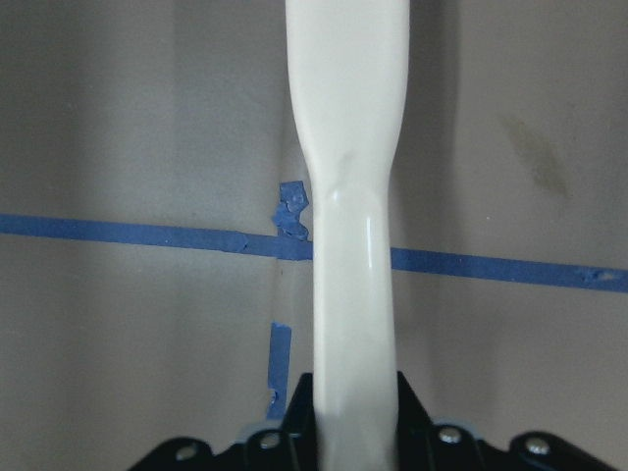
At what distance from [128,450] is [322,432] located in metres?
0.157

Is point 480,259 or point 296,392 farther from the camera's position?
point 480,259

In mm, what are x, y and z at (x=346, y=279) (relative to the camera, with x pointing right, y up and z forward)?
(9, -13, 132)

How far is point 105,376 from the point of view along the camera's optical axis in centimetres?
23.3

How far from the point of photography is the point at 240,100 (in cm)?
20.5

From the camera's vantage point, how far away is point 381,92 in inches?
5.26

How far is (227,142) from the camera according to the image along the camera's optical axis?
0.208m

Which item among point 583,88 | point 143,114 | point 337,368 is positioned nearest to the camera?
point 337,368

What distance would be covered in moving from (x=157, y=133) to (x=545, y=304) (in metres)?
0.191

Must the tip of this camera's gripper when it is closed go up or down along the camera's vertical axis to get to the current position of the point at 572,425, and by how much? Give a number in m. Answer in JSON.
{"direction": "down", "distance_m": 0.029}

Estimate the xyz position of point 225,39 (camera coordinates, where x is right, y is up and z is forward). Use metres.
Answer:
(-0.040, 0.087, 0.202)

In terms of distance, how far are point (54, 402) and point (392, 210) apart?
20.2 centimetres

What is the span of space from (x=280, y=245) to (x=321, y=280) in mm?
80

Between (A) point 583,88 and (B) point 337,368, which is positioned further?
(A) point 583,88

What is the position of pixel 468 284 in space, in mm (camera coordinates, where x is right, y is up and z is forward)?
(68, -22, 203)

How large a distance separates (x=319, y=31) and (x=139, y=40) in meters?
0.113

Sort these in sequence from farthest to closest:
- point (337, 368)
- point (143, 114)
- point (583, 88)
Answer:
point (143, 114) → point (583, 88) → point (337, 368)

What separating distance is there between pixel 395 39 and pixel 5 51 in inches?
7.56

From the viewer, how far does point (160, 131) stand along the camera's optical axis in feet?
0.694

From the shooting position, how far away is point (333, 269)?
13.2 centimetres

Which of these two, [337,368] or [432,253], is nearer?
[337,368]

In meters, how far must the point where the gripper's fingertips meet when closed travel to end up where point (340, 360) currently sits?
0.037

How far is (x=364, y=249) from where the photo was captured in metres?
0.132

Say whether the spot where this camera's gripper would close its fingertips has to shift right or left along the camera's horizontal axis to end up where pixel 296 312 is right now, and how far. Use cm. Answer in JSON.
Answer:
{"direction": "left", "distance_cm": 2.1}

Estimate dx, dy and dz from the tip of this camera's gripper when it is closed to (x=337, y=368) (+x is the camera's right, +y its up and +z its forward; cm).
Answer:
(-0.6, 2.0, -2.9)

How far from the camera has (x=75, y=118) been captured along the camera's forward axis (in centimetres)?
21.6

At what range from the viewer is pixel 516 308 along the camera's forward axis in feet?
0.663
